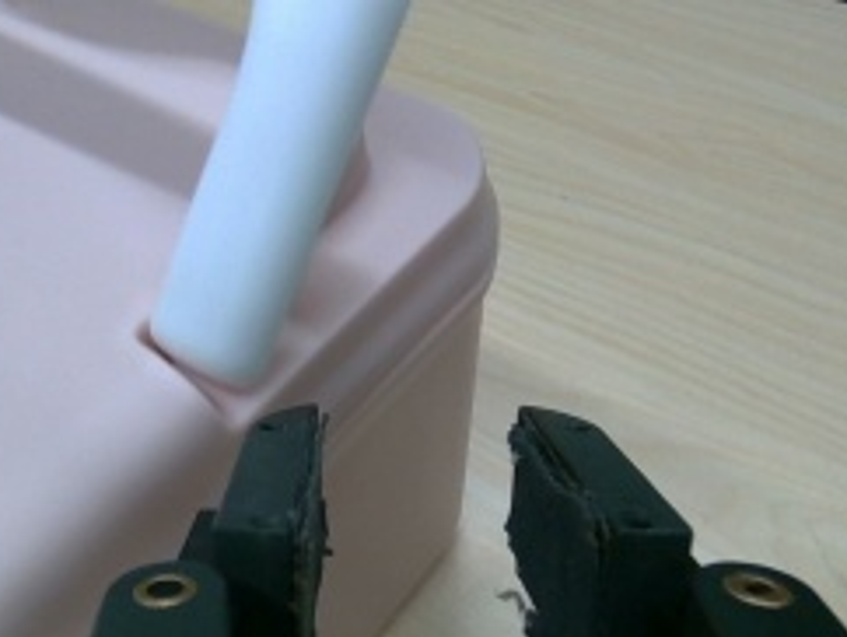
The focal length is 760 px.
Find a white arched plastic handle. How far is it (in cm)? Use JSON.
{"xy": [320, 43], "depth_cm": 9.7}
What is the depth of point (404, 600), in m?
0.24
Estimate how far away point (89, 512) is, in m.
0.11
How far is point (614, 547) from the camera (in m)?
0.07
